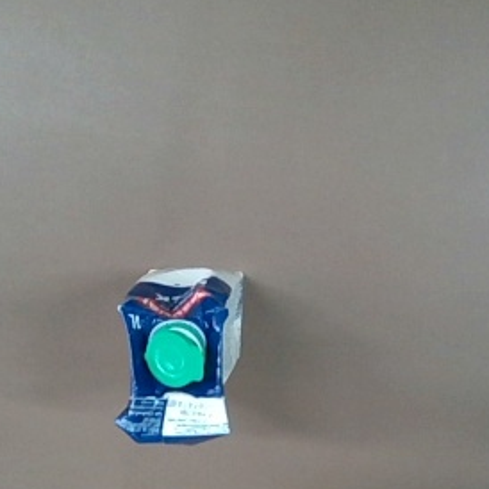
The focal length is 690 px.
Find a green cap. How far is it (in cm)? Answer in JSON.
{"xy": [175, 352], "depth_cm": 35.9}
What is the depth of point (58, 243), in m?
0.55
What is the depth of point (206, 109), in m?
0.52
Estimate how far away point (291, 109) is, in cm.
52.1
